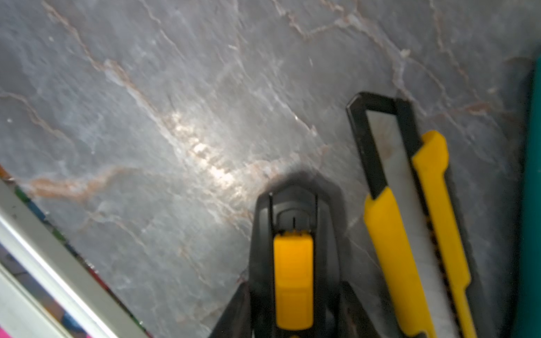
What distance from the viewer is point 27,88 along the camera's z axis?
0.094 m

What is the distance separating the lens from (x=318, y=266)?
7.9 centimetres

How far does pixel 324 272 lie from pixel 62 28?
122mm

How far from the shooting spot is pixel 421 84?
7.9cm

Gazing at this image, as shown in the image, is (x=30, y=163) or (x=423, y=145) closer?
(x=423, y=145)

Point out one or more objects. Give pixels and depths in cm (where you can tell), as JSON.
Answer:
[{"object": "slim yellow-and-black cutter", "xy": [411, 236], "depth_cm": 7.4}, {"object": "yellow slider", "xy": [293, 251]}, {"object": "grey marble-patterned tabletop", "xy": [135, 69], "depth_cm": 8.9}]

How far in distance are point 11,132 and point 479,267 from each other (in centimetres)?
18.8

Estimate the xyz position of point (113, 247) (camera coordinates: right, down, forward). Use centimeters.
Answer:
(-6.3, 3.0, 10.1)

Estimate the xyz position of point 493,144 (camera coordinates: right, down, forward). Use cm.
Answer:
(8.2, -0.8, 7.9)

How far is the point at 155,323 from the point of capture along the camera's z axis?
10.5cm

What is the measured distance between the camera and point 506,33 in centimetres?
7.3

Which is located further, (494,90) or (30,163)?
(30,163)

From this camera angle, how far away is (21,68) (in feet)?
0.307

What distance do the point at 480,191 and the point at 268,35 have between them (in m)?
0.095

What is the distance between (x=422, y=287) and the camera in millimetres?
73

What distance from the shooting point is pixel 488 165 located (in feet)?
0.264

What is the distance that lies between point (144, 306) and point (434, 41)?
0.147 m
